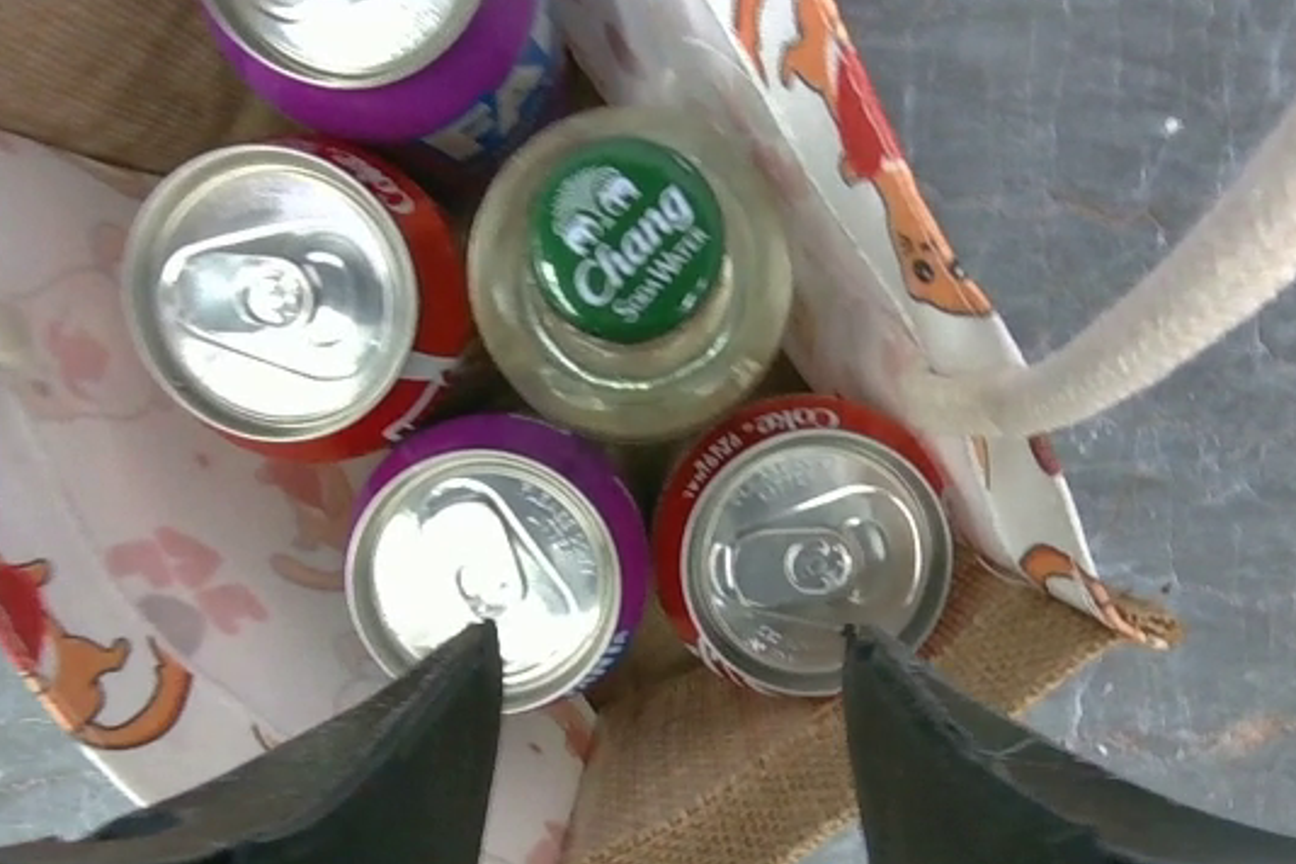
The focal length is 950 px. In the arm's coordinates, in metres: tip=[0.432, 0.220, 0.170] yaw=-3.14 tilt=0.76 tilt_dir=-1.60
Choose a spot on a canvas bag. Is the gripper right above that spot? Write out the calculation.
Canvas bag: pixel (700, 802)
Where the gripper would land: (665, 604)
Gap right in the picture ≈ 0.007 m
Gap up in the picture ≈ -0.036 m
Picture right, in the arm's axes = (cos(yaw), sin(yaw)) = (cos(-3.14), sin(-3.14)) = (-1.000, -0.002)
Picture up, in the arm's axes = (-sin(yaw), cos(yaw)) = (0.002, -1.000)
Move = gap right × picture right + gap up × picture up = 0.007 × (-1.000, -0.002) + (-0.036) × (0.002, -1.000) = (-0.007, 0.036) m
Goal = tip + move = (0.432, 0.220) + (-0.007, 0.036) = (0.425, 0.256) m
Length of the move = √((-0.007)² + 0.036²) = 0.037 m
Lined up (within 0.02 m)? 0.037 ≥ 0.02, so no
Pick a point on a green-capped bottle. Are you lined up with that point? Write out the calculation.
Green-capped bottle: pixel (629, 256)
Where the gripper would land: (665, 604)
Gap right in the picture ≈ -0.006 m
Gap up in the picture ≈ 0.058 m
Picture right, in the arm's axes = (cos(yaw), sin(yaw)) = (cos(-3.14), sin(-3.14)) = (-1.000, -0.002)
Picture up, in the arm's axes = (-sin(yaw), cos(yaw)) = (0.002, -1.000)
Move = gap right × picture right + gap up × picture up = -0.006 × (-1.000, -0.002) + 0.058 × (0.002, -1.000) = (0.006, -0.058) m
Goal = tip + move = (0.432, 0.220) + (0.006, -0.058) = (0.438, 0.162) m
Length of the move = √(0.006² + (-0.058)²) = 0.058 m
Lined up (within 0.02 m)? 0.058 ≥ 0.02, so no
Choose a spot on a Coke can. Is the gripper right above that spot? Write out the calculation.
Coke can: pixel (290, 268)
Where the gripper would land: (665, 604)
Gap right in the picture ≈ -0.069 m
Gap up in the picture ≈ 0.064 m
Picture right, in the arm's axes = (cos(yaw), sin(yaw)) = (cos(-3.14), sin(-3.14)) = (-1.000, -0.002)
Picture up, in the arm's axes = (-sin(yaw), cos(yaw)) = (0.002, -1.000)
Move = gap right × picture right + gap up × picture up = -0.069 × (-1.000, -0.002) + 0.064 × (0.002, -1.000) = (0.069, -0.064) m
Goal = tip + move = (0.432, 0.220) + (0.069, -0.064) = (0.501, 0.156) m
Length of the move = √(0.069² + (-0.064)²) = 0.094 m
Lined up (within 0.02 m)? 0.094 ≥ 0.02, so no
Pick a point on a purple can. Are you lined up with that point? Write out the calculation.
Purple can: pixel (435, 59)
Where the gripper would land: (665, 604)
Gap right in the picture ≈ -0.042 m
Gap up in the picture ≈ 0.101 m
Picture right, in the arm's axes = (cos(yaw), sin(yaw)) = (cos(-3.14), sin(-3.14)) = (-1.000, -0.002)
Picture up, in the arm's axes = (-sin(yaw), cos(yaw)) = (0.002, -1.000)
Move = gap right × picture right + gap up × picture up = -0.042 × (-1.000, -0.002) + 0.101 × (0.002, -1.000) = (0.042, -0.101) m
Goal = tip + move = (0.432, 0.220) + (0.042, -0.101) = (0.474, 0.119) m
Length of the move = √(0.042² + (-0.101)²) = 0.109 m
Lined up (within 0.02 m)? 0.109 ≥ 0.02, so no
